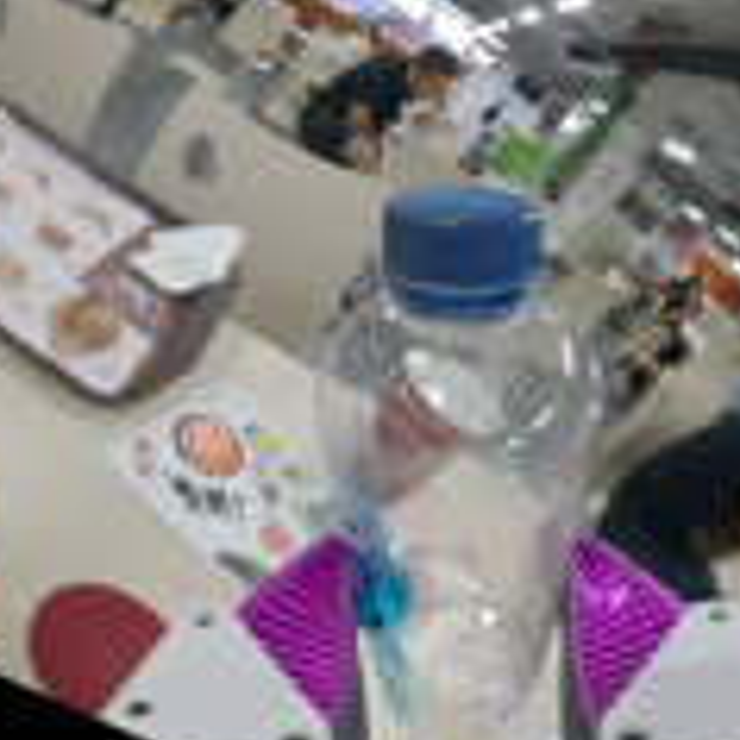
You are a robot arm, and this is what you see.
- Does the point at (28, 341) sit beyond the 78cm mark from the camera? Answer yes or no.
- no
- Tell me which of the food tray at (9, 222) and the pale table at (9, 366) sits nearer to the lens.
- the pale table
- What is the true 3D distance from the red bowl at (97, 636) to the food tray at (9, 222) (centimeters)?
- ~35.1cm
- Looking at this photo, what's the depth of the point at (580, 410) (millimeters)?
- ~92mm
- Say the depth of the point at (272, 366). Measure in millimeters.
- ~513mm
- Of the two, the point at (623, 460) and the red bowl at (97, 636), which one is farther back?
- the point at (623, 460)
